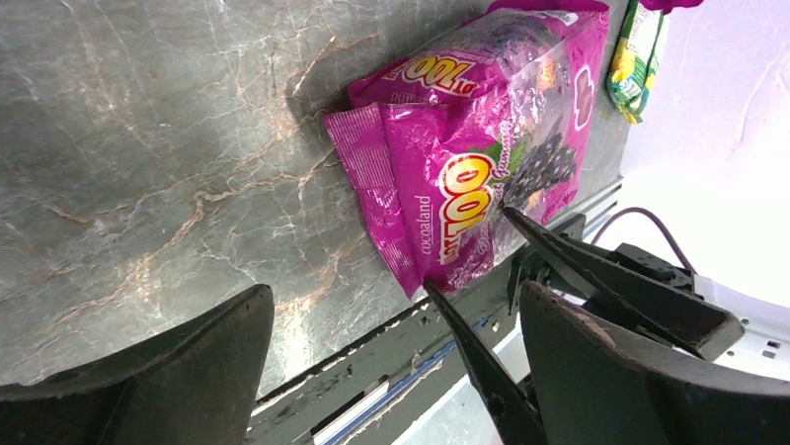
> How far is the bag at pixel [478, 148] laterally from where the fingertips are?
1.5 inches right
